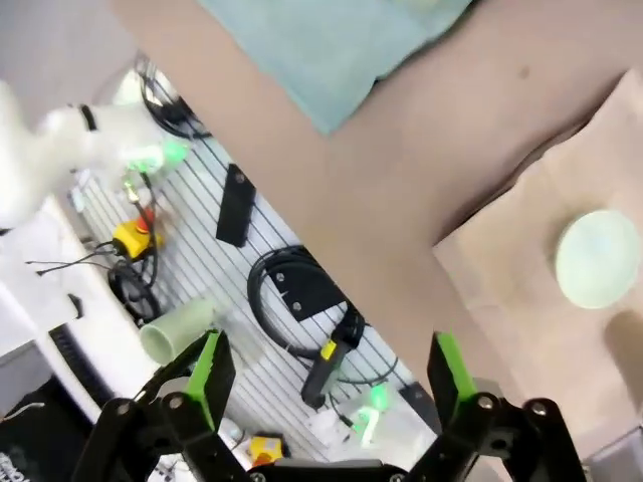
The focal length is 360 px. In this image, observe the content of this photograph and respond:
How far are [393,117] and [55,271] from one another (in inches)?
36.61

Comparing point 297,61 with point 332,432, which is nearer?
point 297,61

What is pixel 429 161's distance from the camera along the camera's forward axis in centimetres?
40.7

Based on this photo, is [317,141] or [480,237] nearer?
[480,237]

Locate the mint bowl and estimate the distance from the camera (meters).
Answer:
[598, 257], 0.328 meters

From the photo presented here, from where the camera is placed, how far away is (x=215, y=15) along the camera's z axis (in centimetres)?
42.4

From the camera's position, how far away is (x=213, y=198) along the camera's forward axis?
2.182ft

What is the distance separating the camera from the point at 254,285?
2.238ft

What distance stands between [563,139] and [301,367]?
61.5 centimetres

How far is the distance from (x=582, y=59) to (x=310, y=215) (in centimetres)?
40.2

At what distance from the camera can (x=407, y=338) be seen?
47.9 cm

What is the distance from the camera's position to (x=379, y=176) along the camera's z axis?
42.9 cm

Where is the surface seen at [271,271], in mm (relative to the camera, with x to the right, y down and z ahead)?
(-98, 40, 658)

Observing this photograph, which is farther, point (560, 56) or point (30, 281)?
point (30, 281)

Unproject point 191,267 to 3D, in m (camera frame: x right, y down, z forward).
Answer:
(-0.282, 0.037, 0.730)

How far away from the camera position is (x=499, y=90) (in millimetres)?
359

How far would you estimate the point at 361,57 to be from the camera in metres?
0.387

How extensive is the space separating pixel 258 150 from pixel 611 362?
22.90 inches
